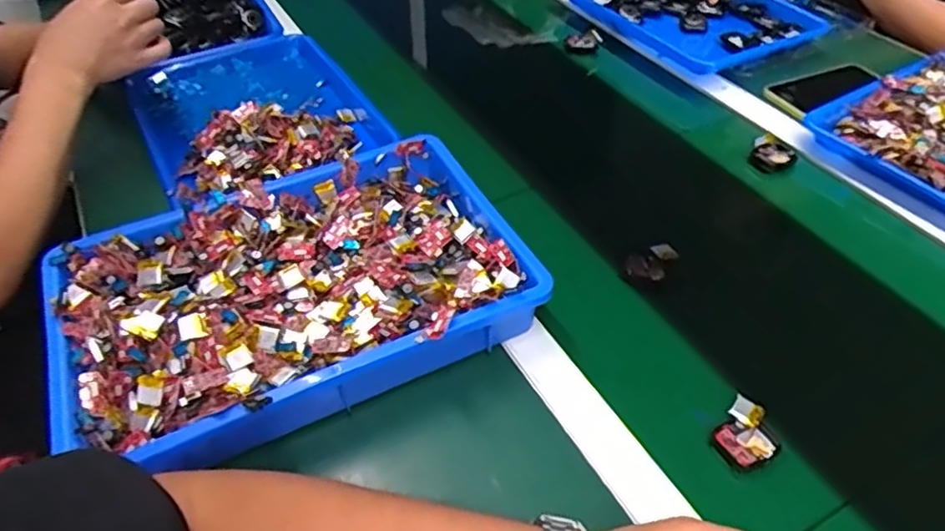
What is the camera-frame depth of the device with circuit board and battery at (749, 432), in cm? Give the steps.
Opposite edges: (764, 408), (729, 464)
Physical span parallel to the image plane ≈ 4.9 cm
Span in the image = √((764 − 729)² + (464 − 408)²) = 66 px
Focal length ≈ 650 px
Depth = focal length × physical span ÷ span in the image = 650 × 4.9 ÷ 66 = 48.3 cm
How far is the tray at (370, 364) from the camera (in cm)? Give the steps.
Opposite edges: (48, 422), (546, 269)
Physical span parallel to the image plane ≈ 43.5 cm
Span in the image = √((546 − 48)² + (422 − 269)²) = 521 px
Depth = focal length × physical span ÷ span in the image = 650 × 43.5 ÷ 521 = 54.3 cm
